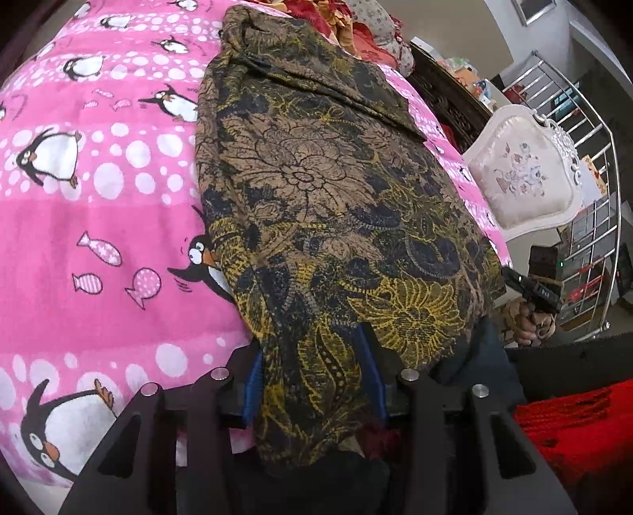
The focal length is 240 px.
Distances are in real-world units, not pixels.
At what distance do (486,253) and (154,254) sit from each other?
42.7cm

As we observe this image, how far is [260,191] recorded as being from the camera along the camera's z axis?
14.4 centimetres

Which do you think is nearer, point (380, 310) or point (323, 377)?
point (323, 377)

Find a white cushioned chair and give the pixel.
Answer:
[526, 174]

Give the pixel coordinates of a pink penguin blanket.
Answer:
(99, 198)

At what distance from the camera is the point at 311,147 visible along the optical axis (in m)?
0.194

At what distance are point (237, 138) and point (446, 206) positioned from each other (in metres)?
0.293

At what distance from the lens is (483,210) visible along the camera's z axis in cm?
50.8

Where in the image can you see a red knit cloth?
(574, 428)

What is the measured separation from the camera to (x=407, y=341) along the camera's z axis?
0.473ft

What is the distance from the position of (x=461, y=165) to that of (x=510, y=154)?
359 mm

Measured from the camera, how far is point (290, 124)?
195 millimetres

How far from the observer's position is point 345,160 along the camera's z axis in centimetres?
21.3

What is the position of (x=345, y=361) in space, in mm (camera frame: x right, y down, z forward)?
(15, 50, 117)

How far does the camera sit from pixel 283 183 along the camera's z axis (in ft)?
0.515

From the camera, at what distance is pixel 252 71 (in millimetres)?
196

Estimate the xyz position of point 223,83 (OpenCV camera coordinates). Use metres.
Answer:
(-0.086, -0.165, 0.165)

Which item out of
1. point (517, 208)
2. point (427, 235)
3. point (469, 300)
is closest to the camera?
point (469, 300)

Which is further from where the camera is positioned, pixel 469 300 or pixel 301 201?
pixel 469 300

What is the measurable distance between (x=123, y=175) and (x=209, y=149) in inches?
2.25
